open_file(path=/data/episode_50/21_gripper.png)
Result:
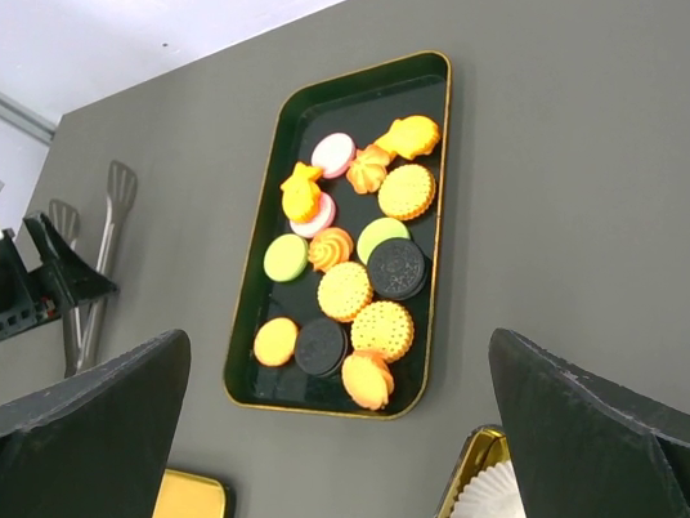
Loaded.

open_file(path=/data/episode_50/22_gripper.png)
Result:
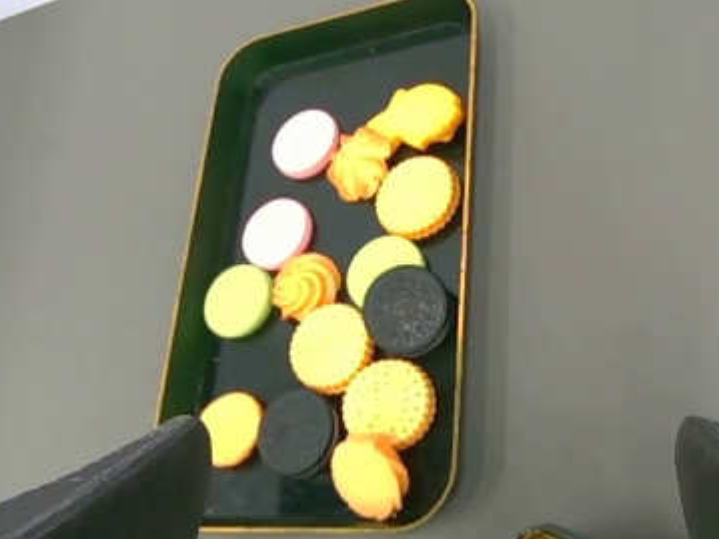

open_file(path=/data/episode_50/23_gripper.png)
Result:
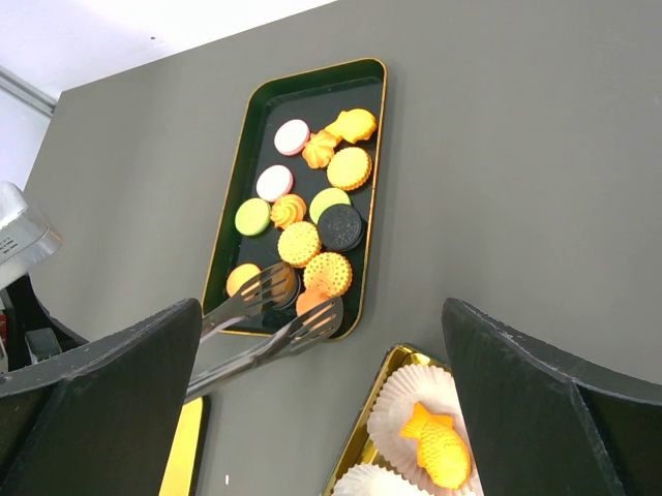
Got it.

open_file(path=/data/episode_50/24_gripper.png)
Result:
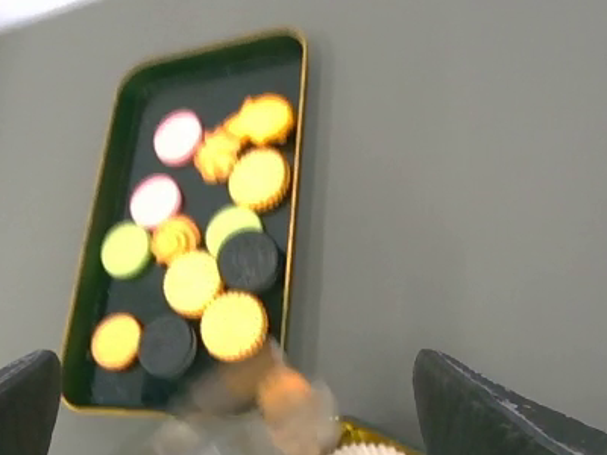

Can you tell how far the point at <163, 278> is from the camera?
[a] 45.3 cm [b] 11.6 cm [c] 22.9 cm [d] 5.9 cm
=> [a]
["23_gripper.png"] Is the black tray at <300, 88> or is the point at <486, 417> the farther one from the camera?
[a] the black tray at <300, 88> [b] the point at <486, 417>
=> [a]
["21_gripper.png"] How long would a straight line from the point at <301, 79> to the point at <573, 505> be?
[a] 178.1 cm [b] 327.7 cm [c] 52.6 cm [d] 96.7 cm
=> [c]
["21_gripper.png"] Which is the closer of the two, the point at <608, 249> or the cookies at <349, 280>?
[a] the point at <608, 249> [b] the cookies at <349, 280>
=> [a]
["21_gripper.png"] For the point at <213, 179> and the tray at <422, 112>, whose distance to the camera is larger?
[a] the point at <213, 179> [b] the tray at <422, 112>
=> [a]
